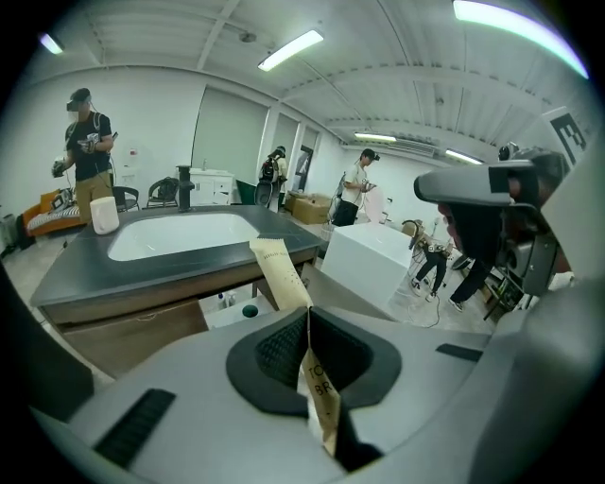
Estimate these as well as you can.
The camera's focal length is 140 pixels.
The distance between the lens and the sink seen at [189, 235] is 17 in.
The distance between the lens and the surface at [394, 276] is 39 in.
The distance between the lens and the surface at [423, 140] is 104 in.
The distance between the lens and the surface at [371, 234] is 59 in.
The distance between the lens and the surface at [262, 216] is 25 in.
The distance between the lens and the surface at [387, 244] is 52 in.
